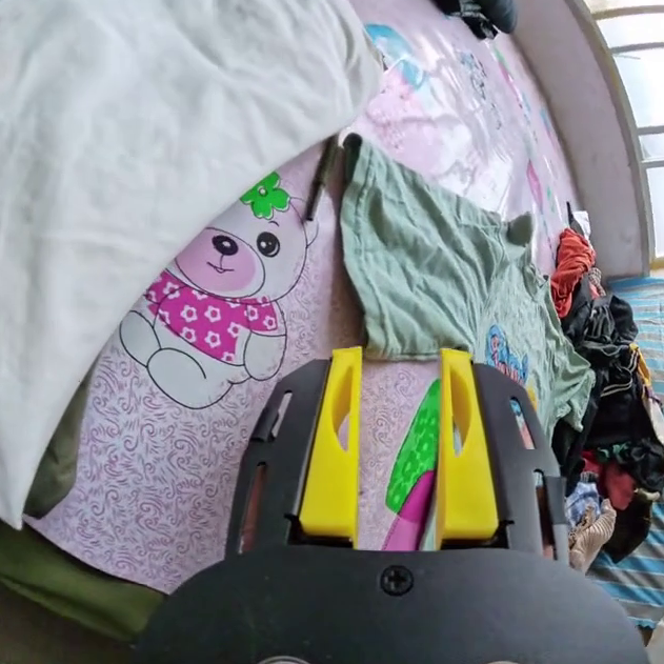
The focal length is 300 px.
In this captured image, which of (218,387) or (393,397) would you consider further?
(393,397)

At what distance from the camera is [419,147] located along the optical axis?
13.61 inches

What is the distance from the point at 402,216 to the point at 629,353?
1.294m

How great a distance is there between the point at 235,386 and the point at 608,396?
4.513ft

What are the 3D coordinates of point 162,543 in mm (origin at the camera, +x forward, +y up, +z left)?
(148, -132, 118)

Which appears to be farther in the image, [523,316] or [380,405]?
[523,316]

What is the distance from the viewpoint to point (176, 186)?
124 millimetres

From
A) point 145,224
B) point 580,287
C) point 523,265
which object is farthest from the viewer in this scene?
point 580,287

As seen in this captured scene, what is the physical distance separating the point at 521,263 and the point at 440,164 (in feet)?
0.962

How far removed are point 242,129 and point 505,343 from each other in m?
0.496

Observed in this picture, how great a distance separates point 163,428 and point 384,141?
0.350 meters

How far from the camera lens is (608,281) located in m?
1.847

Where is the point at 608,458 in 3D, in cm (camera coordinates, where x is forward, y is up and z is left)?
(79.9, -51.9, -113.4)

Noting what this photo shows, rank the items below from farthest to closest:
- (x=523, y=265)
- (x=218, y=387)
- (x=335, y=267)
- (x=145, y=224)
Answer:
(x=523, y=265), (x=335, y=267), (x=218, y=387), (x=145, y=224)

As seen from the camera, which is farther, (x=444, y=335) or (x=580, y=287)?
(x=580, y=287)

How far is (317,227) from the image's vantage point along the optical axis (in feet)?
0.791

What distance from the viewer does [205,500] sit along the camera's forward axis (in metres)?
0.172

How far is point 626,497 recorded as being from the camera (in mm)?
696

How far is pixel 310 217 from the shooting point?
234 millimetres

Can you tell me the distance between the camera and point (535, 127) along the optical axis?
2.913ft

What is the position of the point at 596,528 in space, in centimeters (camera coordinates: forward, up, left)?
(60.7, -68.9, -89.7)

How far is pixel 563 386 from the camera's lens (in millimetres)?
672

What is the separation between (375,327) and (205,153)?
17.8 centimetres
